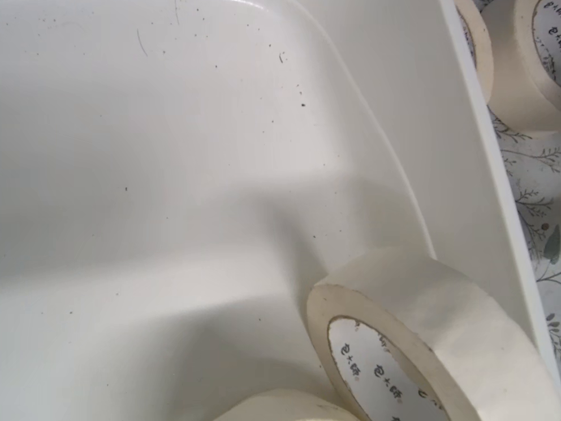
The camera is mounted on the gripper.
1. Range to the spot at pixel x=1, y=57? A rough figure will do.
19 cm
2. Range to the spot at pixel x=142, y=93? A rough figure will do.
23 cm
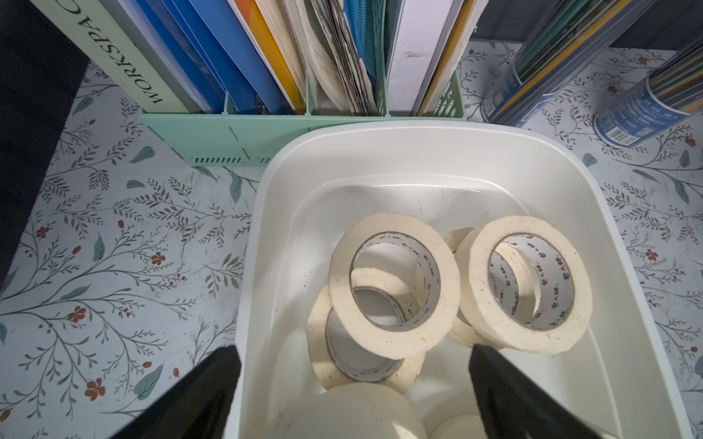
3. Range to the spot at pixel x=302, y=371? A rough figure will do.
26 cm
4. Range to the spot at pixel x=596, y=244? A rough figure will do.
23 cm
